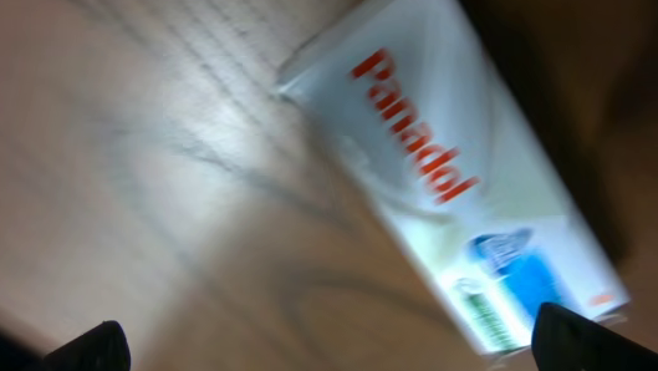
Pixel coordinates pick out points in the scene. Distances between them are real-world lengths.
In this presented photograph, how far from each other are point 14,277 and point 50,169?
76mm

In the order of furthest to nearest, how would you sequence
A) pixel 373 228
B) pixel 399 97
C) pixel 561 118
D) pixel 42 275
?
pixel 42 275, pixel 373 228, pixel 561 118, pixel 399 97

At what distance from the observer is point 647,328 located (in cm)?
16.4

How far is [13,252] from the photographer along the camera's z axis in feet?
0.620

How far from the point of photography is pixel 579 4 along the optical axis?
11.6 centimetres

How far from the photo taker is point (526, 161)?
4.45 inches

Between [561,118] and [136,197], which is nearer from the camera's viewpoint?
[561,118]

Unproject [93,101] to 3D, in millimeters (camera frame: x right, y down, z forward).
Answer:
(-87, -31, 148)

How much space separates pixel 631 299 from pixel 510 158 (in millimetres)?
98

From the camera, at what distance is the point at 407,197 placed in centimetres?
11.9

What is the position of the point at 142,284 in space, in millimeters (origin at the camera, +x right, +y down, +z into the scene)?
(-89, 47, 188)

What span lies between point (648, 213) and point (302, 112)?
0.410ft

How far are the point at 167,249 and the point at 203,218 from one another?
0.027 meters

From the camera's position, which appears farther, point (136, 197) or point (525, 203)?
point (136, 197)

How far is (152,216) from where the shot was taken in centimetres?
16.9

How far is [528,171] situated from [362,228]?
6.5cm

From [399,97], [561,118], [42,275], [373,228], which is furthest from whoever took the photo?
[42,275]

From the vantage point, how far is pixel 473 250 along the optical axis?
12.5 cm

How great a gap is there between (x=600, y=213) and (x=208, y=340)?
0.595 feet

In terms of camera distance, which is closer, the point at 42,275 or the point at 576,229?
the point at 576,229

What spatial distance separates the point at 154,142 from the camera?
6.01 inches

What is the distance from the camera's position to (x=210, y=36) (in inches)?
5.20

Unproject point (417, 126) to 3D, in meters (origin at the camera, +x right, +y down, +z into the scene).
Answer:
(0.024, -0.016, 0.109)
